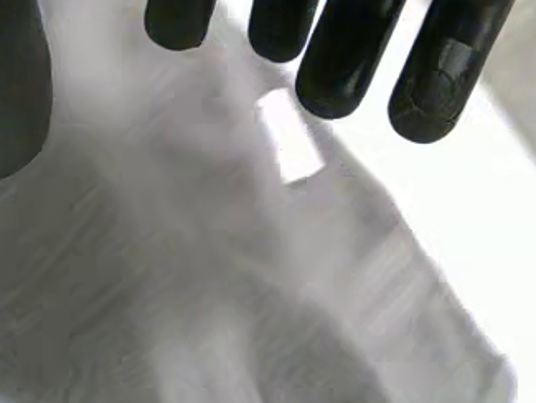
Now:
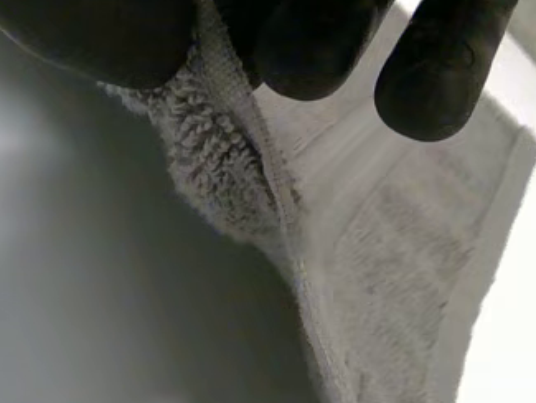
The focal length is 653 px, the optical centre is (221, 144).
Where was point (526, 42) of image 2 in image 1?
out of view
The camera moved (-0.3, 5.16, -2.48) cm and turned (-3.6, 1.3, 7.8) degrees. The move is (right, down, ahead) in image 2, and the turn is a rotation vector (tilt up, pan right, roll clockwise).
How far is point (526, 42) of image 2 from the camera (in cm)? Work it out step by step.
In image 1: out of view, so can't triangulate
Estimated depth: about 65.1 cm
